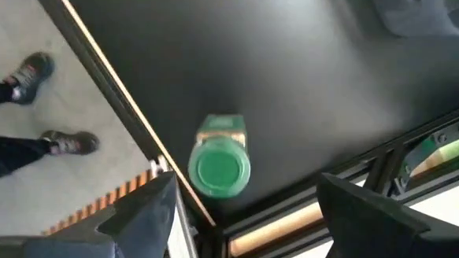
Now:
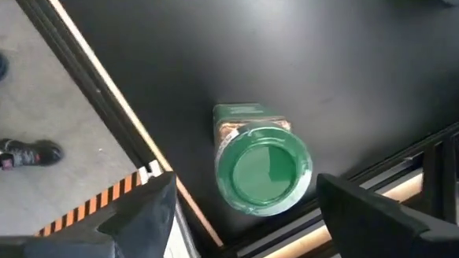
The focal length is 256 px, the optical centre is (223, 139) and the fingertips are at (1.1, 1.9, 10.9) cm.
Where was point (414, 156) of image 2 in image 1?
[369, 159]
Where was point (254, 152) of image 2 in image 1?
[210, 157]
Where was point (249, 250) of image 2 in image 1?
[234, 229]
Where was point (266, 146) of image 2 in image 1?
[218, 153]
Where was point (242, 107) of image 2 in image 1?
[224, 118]
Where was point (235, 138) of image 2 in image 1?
[199, 147]
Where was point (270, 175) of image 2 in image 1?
[221, 171]
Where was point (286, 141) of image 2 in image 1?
[233, 150]
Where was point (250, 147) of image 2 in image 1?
[207, 154]
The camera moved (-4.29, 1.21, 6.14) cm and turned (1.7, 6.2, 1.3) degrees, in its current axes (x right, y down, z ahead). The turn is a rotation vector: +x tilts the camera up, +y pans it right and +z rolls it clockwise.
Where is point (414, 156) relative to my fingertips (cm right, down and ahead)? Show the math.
Match in image 1: (369, 159)
Lens distortion: small
With the camera's turn undone = (369, 159) rotated by (-1.7, -6.2, -1.3) degrees = (335, 163)
Shift in x = 335 - 414 = -79 px
Pixels from centre = 335 - 223 = 112 px
Depth = (focal length * move right - pixels from centre * move ahead) / shift = (256 * (-4.29) - 112 * 6.14) / (-79) = (-1098.24 - 687.68) / (-79) = -1785.92 / (-79) = 22.6 cm
Right of the camera: about 17.0 cm
Down from the camera: about 1.5 cm
From the fingertips = (right, down, depth) - fingertips = (17.0, 1.5, 22.6) - (1.1, 1.9, 10.9) = (15.9, -0.4, 11.7) cm
Between the fingers? no
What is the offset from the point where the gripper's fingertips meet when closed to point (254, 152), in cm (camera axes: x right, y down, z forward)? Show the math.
Match in image 1: (210, 157)
Lens distortion: small
With the camera's turn undone = (210, 157) rotated by (-1.7, -6.2, -1.3) degrees = (182, 166)
Shift in x = 182 - 254 = -72 px
Pixels from centre = 182 - 223 = -41 px
Depth = (focal length * move right - pixels from centre * move ahead) / shift = (256 * (-4.29) - (-41) * 6.14) / (-72) = (-1098.24 - (-251.74)) / (-72) = -846.5 / (-72) = 11.8 cm
Right of the camera = (x - centre x) * depth / focal length = (254 - 223) * 11.8 / 256 = 1.4 cm
Down from the camera = (y - centre y) * depth / focal length = (152 - 139) * 11.8 / 256 = 0.6 cm
From the fingertips = (right, down, depth) - fingertips = (1.4, 0.6, 11.8) - (1.1, 1.9, 10.9) = (0.3, -1.3, 0.9) cm
Between the fingers? maybe
